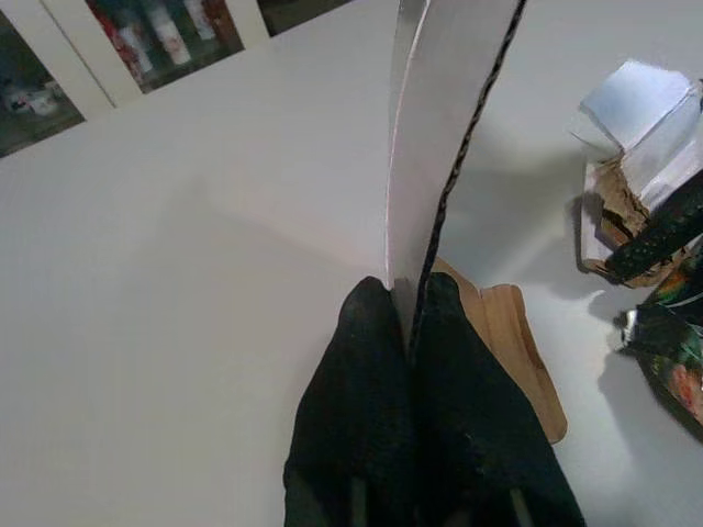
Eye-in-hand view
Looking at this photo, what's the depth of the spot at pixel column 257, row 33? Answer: 893 mm
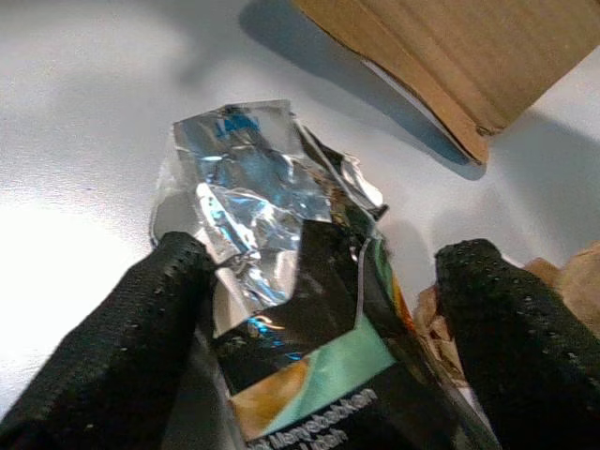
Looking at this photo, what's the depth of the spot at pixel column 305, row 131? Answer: 110 mm
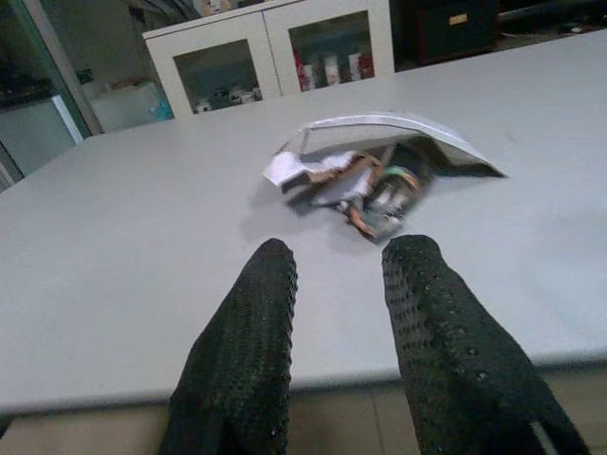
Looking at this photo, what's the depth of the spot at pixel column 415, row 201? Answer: 342 mm
